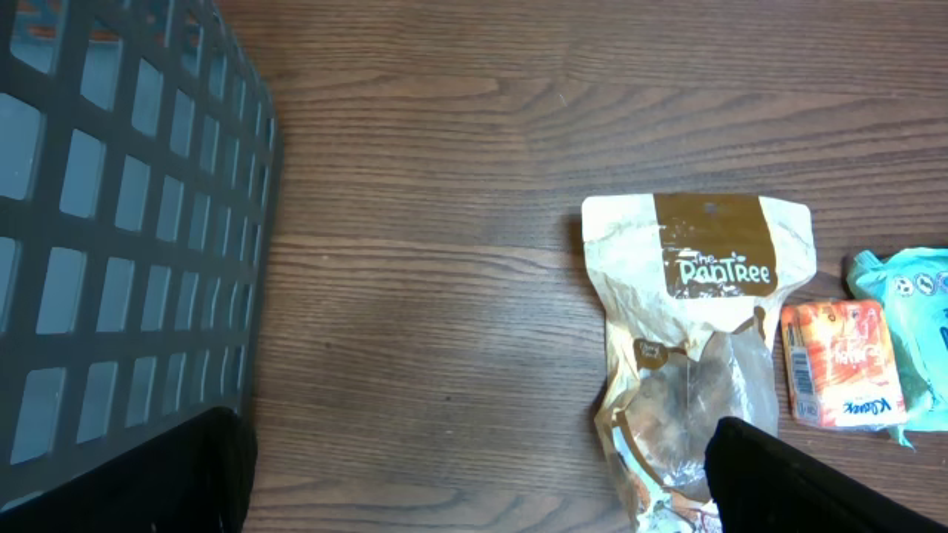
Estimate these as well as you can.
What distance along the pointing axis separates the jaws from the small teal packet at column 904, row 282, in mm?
Approximately 193 mm.
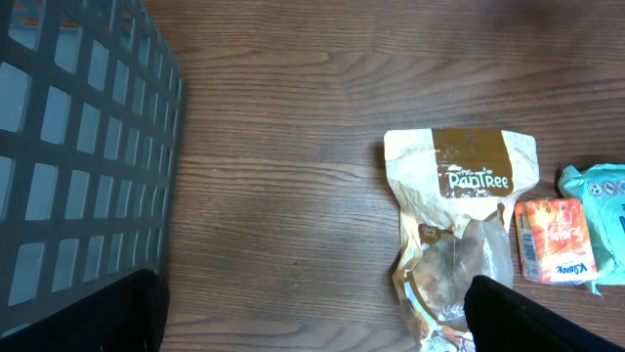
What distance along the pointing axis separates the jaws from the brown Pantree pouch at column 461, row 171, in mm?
Approximately 178 mm.
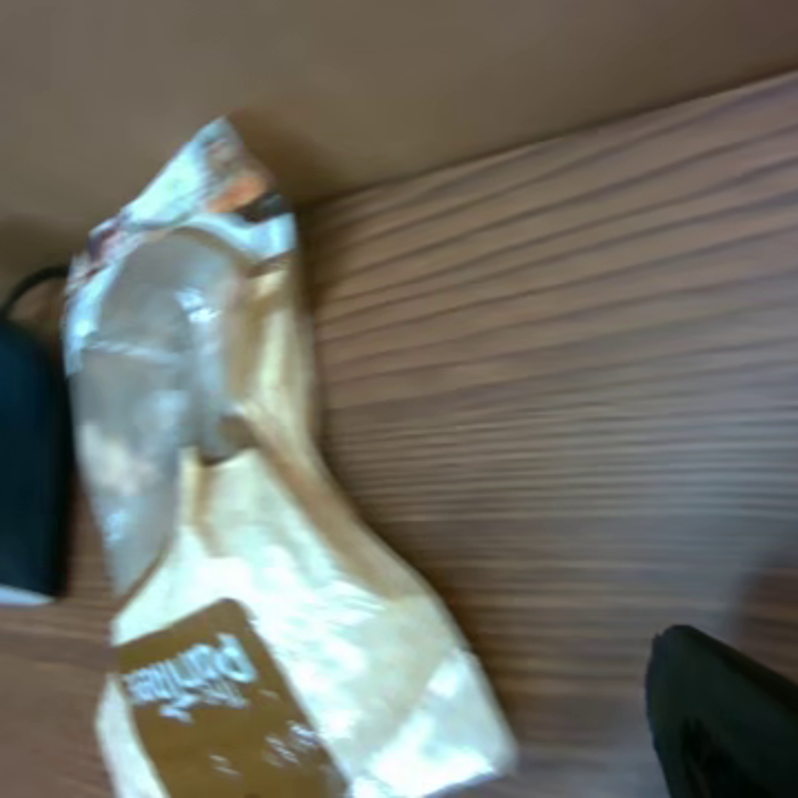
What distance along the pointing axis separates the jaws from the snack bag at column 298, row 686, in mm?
Approximately 63 mm.
